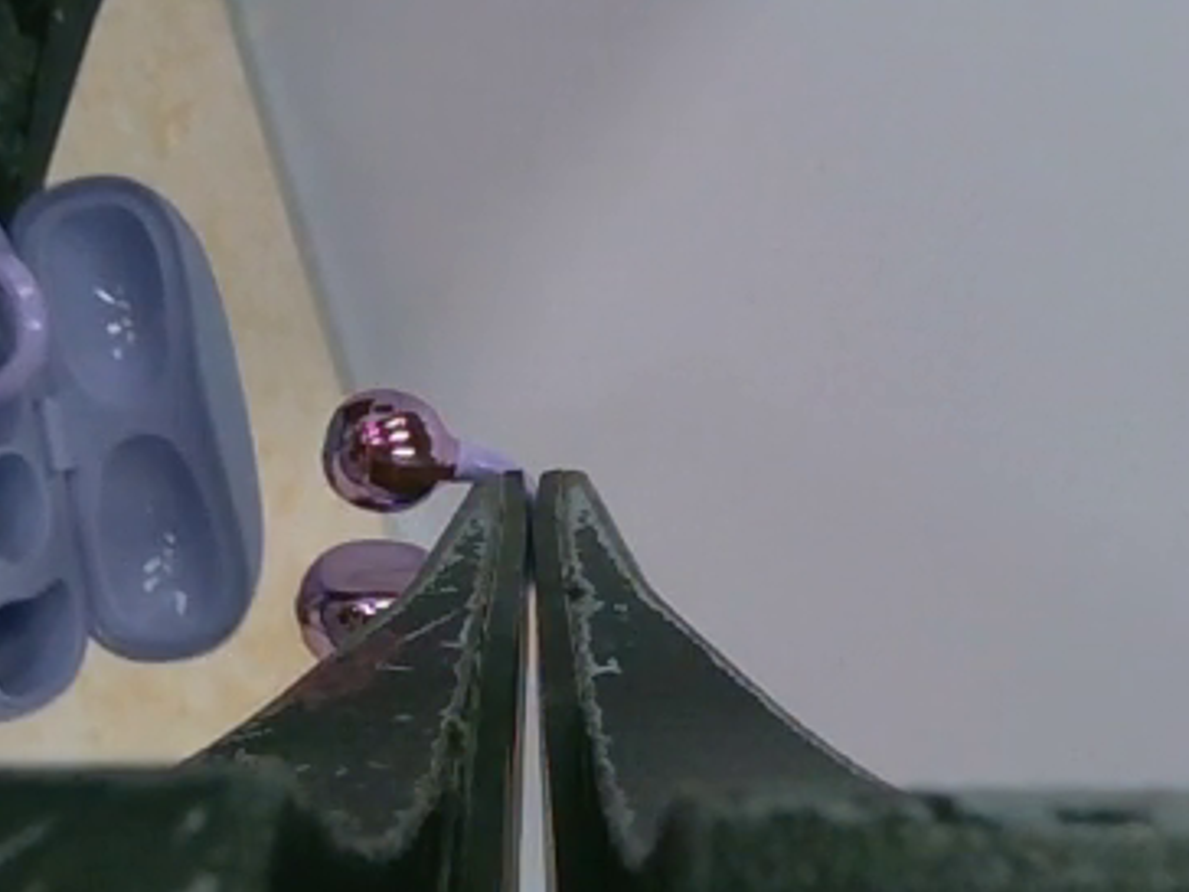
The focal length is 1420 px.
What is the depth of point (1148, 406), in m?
0.551
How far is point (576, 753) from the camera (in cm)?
8.1
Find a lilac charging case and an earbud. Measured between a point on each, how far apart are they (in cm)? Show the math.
Lilac charging case: pixel (37, 534), depth ~ 16.6 cm
Earbud: pixel (393, 452), depth ~ 14.3 cm
Gap across the image ~ 4.7 cm
Depth gap = 16.6 - 14.3 = 2.3 cm
Total distance = sqrt(gap across the image**2 + depth gap**2) = sqrt(4.7**2 + 2.3**2) = 5.2 cm
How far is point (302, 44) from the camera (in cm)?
82.0
